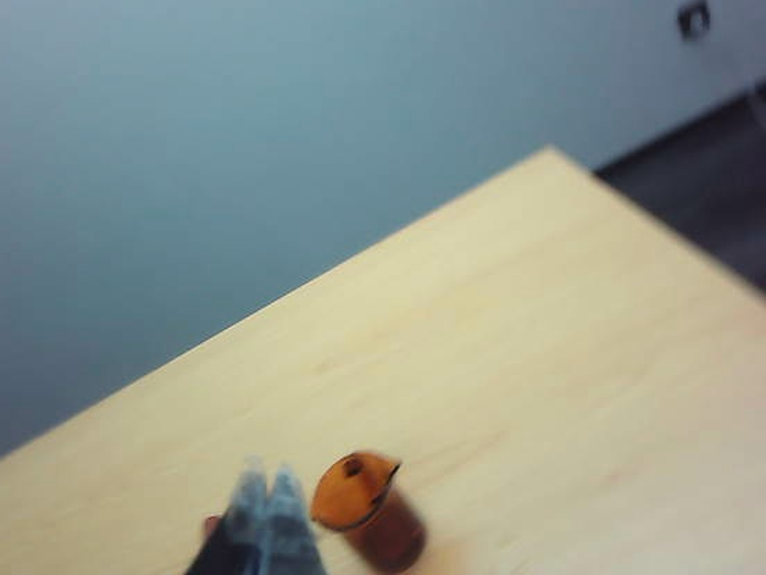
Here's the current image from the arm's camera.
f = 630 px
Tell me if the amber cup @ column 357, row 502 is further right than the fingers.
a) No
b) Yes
b)
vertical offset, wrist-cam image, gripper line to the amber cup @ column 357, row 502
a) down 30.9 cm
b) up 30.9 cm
a)
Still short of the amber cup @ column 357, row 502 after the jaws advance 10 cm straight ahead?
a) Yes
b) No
a)
